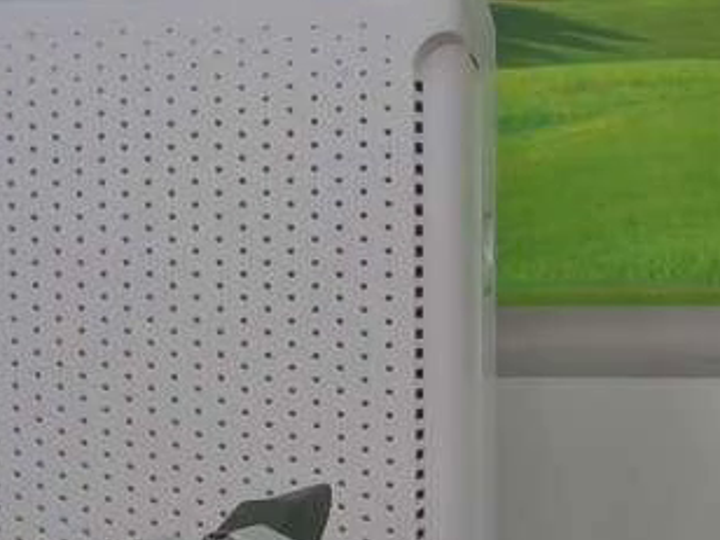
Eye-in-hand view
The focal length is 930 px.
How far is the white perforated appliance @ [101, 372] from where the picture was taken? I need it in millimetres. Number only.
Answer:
675
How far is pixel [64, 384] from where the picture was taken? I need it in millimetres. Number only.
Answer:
682
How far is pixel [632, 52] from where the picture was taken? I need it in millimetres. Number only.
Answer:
1029
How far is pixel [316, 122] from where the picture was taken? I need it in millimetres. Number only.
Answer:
632
